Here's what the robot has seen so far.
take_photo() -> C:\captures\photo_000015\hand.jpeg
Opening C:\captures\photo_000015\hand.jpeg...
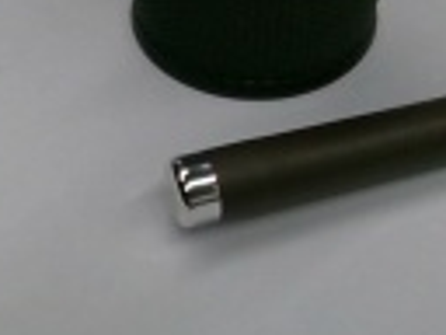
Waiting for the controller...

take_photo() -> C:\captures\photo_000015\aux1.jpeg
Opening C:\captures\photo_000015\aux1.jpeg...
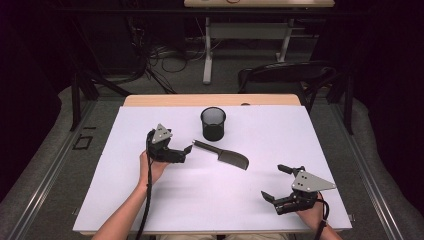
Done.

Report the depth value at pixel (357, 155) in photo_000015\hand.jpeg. The depth is 20 cm.
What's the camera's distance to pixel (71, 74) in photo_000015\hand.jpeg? Maybe 24 cm.
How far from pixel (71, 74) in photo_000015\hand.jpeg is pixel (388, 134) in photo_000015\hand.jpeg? 10 cm or so.
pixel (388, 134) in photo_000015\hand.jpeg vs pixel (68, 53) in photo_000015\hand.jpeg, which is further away The more distant is pixel (68, 53) in photo_000015\hand.jpeg.
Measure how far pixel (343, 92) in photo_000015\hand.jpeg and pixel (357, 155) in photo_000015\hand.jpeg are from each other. Around 4 cm.
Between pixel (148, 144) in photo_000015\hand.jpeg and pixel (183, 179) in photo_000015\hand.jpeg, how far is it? They're about 4 cm apart.
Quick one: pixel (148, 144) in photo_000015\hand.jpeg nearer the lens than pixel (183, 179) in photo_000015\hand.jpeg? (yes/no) no
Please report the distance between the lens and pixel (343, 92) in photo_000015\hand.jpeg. 24 cm.
